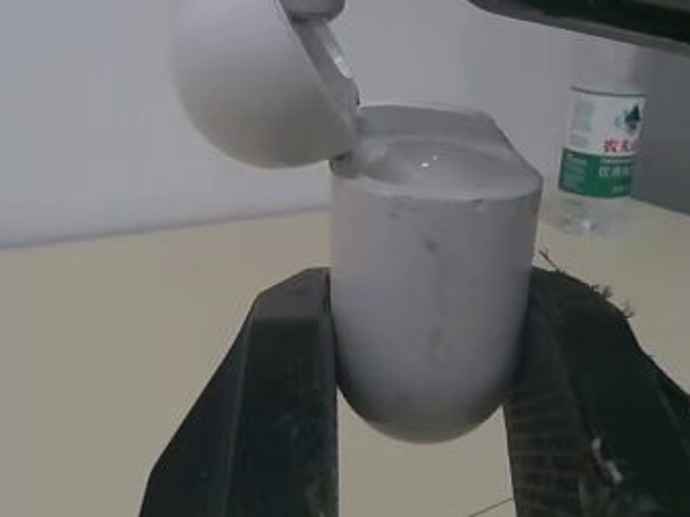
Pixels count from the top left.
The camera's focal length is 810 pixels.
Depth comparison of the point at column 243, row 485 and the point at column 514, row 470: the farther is the point at column 514, row 470.
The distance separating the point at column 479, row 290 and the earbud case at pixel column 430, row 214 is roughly 0.9 cm.
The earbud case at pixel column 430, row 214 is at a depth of 7.4 cm.
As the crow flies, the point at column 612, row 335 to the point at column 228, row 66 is 4.3 cm.
